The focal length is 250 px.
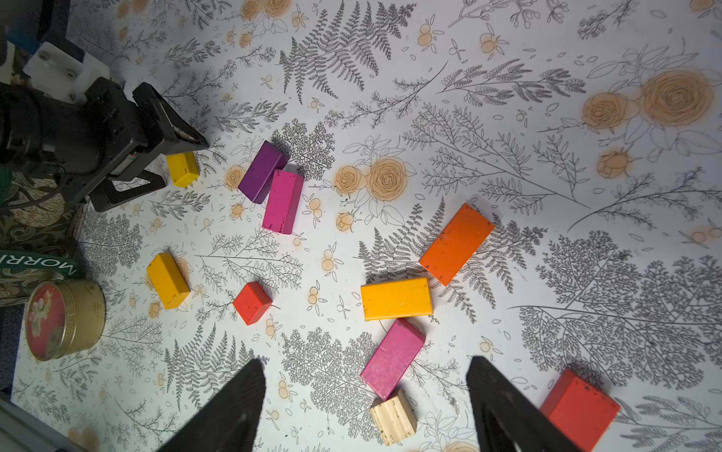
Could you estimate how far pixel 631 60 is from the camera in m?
0.191

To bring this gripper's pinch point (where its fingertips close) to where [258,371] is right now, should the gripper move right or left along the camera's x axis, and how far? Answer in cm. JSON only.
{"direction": "left", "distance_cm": 3.9}

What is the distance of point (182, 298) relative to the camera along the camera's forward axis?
0.312 meters

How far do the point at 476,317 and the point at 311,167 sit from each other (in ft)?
0.683

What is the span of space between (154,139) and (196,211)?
0.097 metres

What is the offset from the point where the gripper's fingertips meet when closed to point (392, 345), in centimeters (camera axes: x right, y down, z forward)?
(2.3, 4.4, 12.2)

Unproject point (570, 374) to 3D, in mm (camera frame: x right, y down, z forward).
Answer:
(148, 98, 181)

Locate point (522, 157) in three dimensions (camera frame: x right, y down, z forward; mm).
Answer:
(131, -54, 210)

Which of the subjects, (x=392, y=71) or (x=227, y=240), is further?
(x=227, y=240)

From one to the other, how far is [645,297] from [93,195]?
50.6cm

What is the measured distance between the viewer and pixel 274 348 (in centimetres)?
27.1

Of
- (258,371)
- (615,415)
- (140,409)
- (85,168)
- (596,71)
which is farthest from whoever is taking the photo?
(140,409)

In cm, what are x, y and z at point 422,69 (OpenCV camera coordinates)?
(5.6, -14.1, 24.2)

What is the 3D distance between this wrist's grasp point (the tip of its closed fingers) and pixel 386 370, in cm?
13.9

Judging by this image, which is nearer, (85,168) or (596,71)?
(596,71)

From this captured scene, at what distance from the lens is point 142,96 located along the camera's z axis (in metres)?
0.248

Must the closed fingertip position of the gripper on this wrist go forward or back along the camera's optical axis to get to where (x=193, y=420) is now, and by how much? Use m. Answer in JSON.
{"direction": "back", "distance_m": 0.028}

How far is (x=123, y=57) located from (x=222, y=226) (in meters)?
0.332

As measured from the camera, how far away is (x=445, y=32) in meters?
0.238

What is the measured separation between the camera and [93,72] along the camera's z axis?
0.262 metres

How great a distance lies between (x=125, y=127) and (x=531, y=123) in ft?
1.162

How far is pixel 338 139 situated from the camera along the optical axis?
0.265m

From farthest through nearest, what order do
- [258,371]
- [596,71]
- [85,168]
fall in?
[85,168]
[596,71]
[258,371]

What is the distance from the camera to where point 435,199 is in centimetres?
23.0

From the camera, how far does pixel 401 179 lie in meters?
0.241

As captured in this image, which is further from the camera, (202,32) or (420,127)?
(202,32)

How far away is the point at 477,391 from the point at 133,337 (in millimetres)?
441
